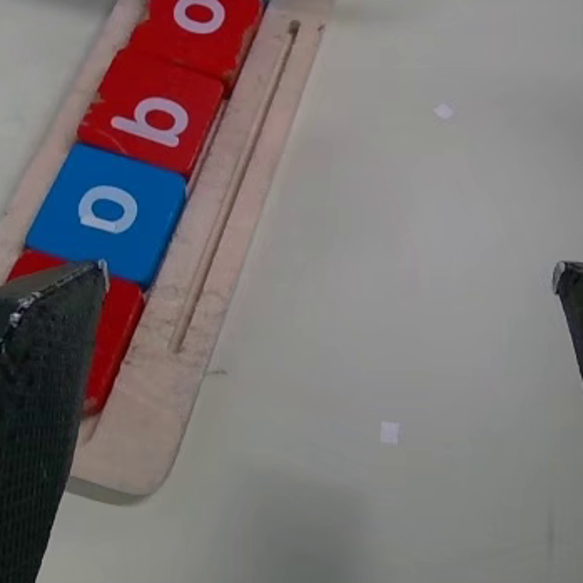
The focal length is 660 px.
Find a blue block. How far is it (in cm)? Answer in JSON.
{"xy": [111, 207], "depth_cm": 16.0}
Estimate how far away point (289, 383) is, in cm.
15.6
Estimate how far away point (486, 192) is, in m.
0.182
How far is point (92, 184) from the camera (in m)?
0.162
